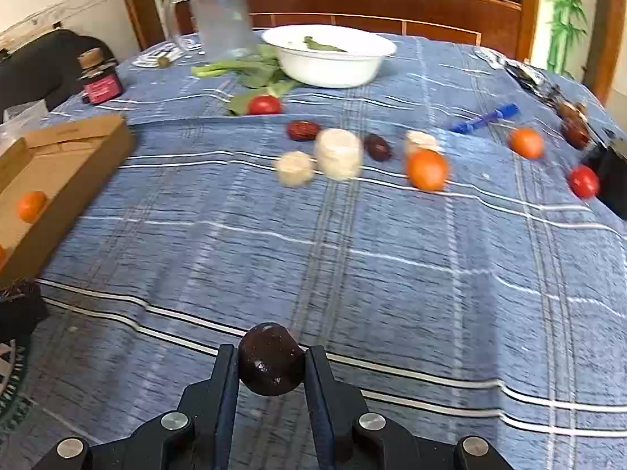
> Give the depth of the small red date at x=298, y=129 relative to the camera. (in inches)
11.0
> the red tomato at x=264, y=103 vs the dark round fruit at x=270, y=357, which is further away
red tomato
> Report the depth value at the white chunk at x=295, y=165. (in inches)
9.5
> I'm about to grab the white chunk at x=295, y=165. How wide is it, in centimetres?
2.7
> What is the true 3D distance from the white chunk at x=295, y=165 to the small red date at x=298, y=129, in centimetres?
5.9
